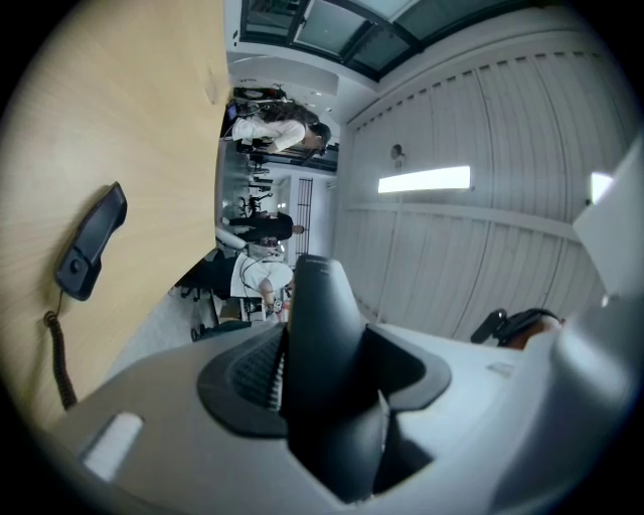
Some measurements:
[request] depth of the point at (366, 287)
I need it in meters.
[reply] 2.62
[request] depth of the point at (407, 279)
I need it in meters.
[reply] 1.84
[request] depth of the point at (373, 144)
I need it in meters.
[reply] 2.26
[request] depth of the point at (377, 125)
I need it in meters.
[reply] 2.11
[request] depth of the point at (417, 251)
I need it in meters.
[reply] 1.70
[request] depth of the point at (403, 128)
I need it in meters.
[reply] 1.67
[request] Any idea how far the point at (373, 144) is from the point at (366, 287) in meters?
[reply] 2.54
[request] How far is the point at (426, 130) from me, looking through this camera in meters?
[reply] 1.36
